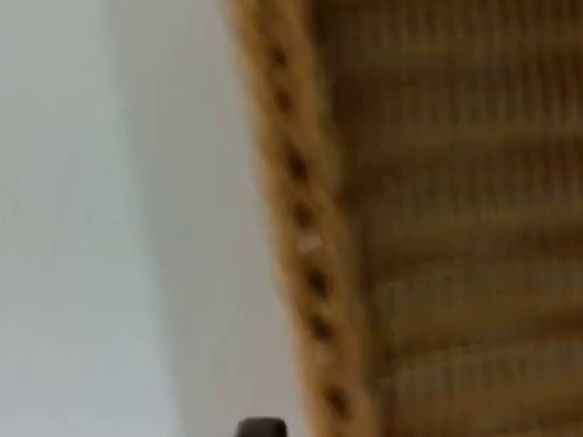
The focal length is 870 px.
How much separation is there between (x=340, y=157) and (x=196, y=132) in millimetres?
41

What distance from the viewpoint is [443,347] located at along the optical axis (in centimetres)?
24.4

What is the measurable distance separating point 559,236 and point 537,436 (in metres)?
0.058

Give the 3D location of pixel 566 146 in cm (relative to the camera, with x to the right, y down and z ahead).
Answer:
(7.9, -2.1, 25.2)

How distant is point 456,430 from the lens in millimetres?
244

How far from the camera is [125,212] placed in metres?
0.238

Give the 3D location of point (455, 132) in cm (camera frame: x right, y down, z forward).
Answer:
(4.6, -2.4, 24.6)

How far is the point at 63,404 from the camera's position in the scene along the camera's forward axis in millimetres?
232

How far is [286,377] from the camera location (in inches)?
9.63

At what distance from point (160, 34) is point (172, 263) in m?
0.063

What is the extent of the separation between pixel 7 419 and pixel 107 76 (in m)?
0.094

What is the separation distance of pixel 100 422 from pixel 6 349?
0.031 m

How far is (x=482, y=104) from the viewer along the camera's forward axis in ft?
0.812

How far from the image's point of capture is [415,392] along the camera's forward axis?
24.2 cm

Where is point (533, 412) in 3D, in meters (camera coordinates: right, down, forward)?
(0.069, 0.055, 0.249)

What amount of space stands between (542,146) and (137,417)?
0.136m

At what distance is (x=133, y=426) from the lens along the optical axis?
9.28 inches

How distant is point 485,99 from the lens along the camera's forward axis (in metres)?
0.248
